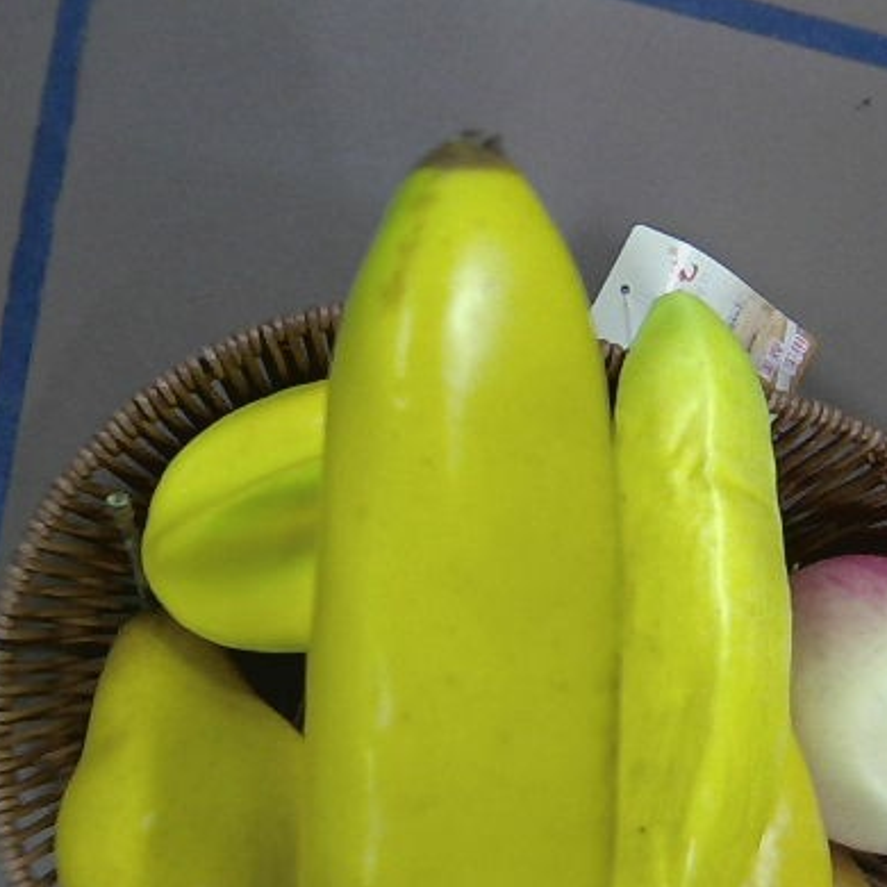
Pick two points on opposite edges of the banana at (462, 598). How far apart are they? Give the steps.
Physical size ≈ 3.5 cm
Endpoints: (316, 592), (616, 606)
Size in pixels = sqrt((616 - 316)^2 + (606 - 592)^2) = 300 px
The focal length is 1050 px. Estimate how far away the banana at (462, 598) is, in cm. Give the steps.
Distance from the camera = focal length * physical size / size in pixels = 1050 * 3.5 / 300 = 12.2 cm
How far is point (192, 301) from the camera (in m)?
0.316
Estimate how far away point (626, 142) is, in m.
0.327
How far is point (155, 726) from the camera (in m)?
0.262
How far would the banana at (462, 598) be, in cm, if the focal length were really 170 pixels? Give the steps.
Distance from the camera = focal length * physical size / size in pixels = 170 * 3.5 / 300 = 2.0 cm
